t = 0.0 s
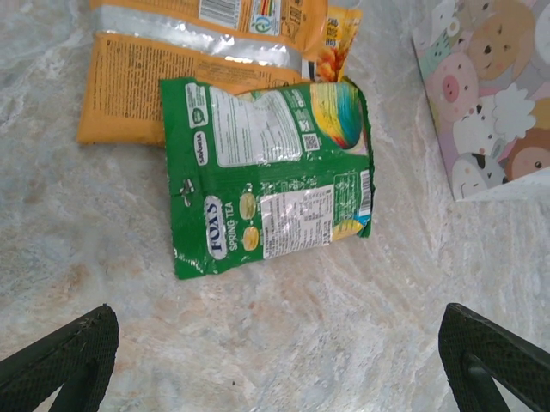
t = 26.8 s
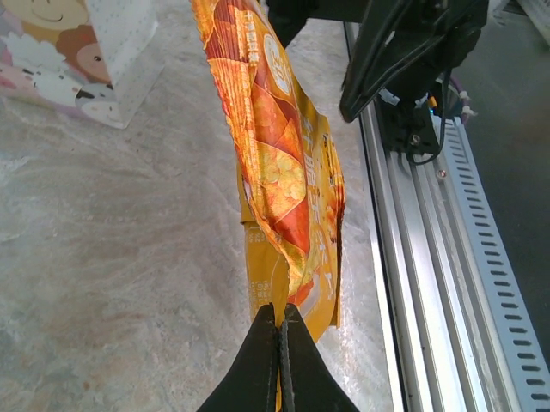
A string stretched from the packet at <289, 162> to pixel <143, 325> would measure 8.6 in.
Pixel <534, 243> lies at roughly 14.4 in from the camera.
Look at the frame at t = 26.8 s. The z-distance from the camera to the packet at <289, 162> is 3.9 in.
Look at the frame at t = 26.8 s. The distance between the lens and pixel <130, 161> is 13.0 in.
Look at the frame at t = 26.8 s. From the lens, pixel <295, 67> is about 17.5 in away.
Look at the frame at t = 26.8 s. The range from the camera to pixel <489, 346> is 11.8 in.
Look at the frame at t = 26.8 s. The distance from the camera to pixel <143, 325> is 10.2 in.
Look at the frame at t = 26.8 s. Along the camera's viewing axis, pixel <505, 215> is 14.9 in out.
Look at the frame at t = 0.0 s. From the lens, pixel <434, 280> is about 11.9 in away.
